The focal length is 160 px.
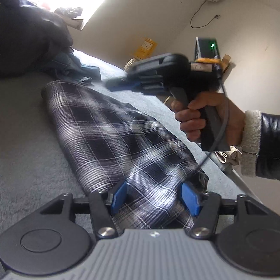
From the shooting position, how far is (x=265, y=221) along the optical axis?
0.048 m

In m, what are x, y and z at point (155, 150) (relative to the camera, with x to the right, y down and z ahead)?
(0.026, 0.017, 0.265)

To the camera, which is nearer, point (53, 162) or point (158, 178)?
point (53, 162)

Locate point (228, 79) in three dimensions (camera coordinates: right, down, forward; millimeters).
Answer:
(996, -715, 1560)

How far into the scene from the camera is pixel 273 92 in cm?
125.2

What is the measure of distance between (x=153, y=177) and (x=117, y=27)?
1.730 metres

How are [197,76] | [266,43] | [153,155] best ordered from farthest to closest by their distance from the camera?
[266,43] → [153,155] → [197,76]

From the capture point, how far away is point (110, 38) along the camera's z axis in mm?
1424

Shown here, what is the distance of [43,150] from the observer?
154 millimetres

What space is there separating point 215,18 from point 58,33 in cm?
231.8

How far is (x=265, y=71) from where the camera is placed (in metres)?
1.288

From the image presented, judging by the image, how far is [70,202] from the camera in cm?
8.1

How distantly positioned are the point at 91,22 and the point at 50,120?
151.9 cm

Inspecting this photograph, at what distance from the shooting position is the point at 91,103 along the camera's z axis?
0.232 metres

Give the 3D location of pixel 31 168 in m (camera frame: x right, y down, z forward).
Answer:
(-0.105, 0.025, 0.128)

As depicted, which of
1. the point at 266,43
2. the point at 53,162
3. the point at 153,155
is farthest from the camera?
the point at 266,43

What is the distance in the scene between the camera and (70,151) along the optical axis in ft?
0.545

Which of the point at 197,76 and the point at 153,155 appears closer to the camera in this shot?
the point at 197,76

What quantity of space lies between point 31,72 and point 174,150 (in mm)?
340

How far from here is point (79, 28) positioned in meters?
1.195

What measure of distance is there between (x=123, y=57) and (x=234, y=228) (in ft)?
6.311

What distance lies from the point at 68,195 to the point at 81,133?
104 millimetres

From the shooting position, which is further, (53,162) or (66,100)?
(66,100)
